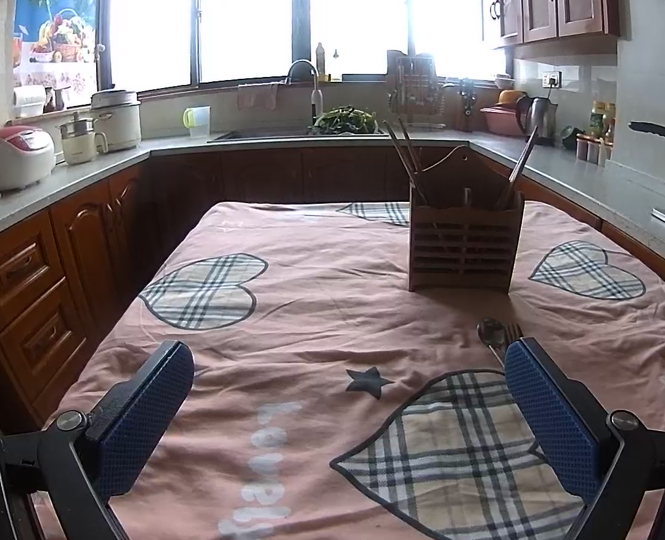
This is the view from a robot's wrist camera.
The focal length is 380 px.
Looking at this photo, what's the depth of point (319, 52)? Roughly is fine. Write numbers in words.
One thousand eight hundred twenty-five millimetres.
How long would a straight line from point (635, 289) to point (262, 385) be? Roughly is fine. Write numbers in words.
Five hundred twenty-seven millimetres.
From the viewpoint of this shot, is point (501, 311) under 890 millimetres away?
Yes.
Assess if point (635, 289) is at a larger distance from the camera than point (262, 385).
Yes.
